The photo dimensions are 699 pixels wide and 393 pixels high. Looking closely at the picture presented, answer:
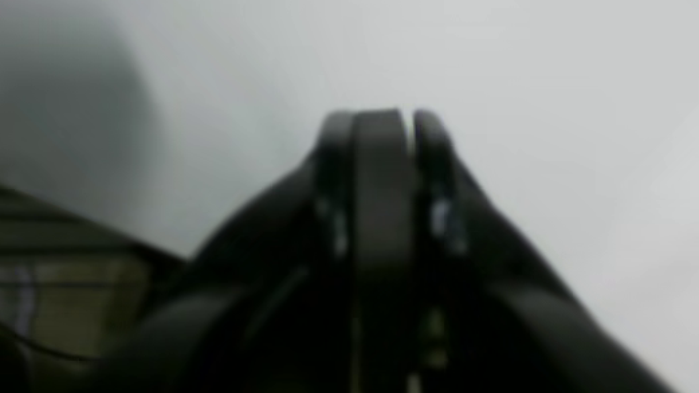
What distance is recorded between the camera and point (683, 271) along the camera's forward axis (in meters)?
0.19

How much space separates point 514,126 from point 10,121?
175 mm

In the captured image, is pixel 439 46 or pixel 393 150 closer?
pixel 393 150

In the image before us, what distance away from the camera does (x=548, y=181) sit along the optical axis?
0.20 metres

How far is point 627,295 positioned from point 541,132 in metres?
0.05

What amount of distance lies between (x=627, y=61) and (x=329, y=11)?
0.09 m

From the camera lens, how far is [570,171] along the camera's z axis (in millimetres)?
200

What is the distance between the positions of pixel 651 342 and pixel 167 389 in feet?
0.52

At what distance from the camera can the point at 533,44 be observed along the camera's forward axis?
0.21 meters

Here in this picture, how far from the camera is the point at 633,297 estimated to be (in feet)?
0.63

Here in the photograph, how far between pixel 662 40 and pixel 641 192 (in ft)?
0.14

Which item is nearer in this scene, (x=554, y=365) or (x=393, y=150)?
(x=554, y=365)

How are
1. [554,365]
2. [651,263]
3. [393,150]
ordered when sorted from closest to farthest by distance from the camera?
[554,365]
[393,150]
[651,263]

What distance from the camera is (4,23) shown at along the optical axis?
26.4 centimetres

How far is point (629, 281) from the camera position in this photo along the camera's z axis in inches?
7.60

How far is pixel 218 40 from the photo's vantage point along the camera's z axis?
0.777 feet

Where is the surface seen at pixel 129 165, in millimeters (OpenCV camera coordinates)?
(-72, -10, 242)

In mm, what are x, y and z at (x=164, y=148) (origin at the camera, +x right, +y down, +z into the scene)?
(-60, -16, 239)

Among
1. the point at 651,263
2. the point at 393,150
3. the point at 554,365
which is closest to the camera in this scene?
the point at 554,365

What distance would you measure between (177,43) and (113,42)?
0.082ft

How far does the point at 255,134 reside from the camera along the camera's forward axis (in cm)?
23.0

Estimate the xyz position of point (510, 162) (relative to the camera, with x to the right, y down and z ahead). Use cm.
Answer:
(4.6, -1.0, 20.5)

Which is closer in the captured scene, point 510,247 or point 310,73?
point 510,247
